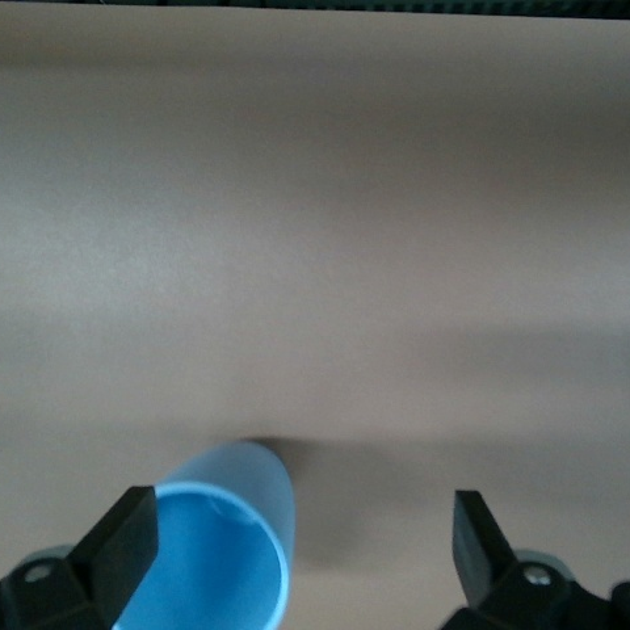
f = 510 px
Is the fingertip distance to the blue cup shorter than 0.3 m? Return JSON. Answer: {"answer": true}
